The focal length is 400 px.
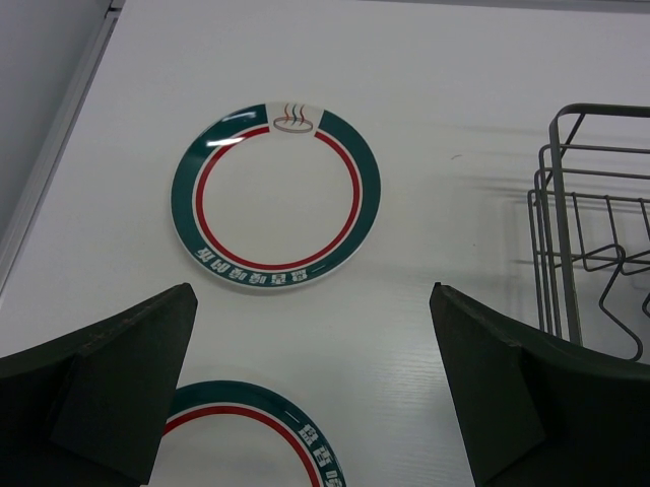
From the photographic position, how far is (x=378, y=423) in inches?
12.36

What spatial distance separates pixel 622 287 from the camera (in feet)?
1.148

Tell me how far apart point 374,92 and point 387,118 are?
0.038 m

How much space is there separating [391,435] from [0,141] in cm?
50.6

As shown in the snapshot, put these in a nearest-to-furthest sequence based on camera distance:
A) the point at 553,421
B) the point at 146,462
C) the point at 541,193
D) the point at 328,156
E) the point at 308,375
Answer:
1. the point at 553,421
2. the point at 146,462
3. the point at 308,375
4. the point at 541,193
5. the point at 328,156

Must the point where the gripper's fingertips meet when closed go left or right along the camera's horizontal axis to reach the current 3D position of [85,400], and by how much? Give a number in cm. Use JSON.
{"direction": "left", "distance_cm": 4.4}

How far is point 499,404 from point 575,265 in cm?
32.5

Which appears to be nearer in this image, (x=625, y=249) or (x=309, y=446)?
(x=309, y=446)

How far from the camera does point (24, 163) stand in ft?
1.460

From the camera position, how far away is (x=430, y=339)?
1.110 ft

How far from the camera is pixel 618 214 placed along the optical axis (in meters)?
0.379

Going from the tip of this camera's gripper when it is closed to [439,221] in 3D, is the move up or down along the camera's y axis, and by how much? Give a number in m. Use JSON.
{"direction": "up", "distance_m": 0.040}

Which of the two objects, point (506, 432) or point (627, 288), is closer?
point (506, 432)

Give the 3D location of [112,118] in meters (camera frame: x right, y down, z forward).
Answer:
(-0.241, -0.141, 0.440)

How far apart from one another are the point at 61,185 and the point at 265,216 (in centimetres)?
21.9

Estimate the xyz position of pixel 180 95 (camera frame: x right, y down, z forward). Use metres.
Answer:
(-0.169, -0.169, 0.449)

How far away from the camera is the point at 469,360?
0.109 m

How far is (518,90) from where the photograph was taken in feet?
1.441

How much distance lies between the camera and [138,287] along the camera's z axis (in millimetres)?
363

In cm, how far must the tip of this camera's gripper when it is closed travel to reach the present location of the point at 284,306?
20.9

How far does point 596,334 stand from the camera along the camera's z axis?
335mm

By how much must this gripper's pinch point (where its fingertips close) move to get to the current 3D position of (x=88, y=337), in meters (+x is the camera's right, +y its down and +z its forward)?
(-0.050, 0.004, -0.056)

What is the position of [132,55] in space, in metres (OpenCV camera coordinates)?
(-0.237, -0.228, 0.476)

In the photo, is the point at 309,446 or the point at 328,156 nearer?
the point at 309,446

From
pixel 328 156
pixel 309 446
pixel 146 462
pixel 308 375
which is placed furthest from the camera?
pixel 328 156

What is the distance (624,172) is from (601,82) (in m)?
0.119

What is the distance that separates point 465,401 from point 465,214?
0.294 metres
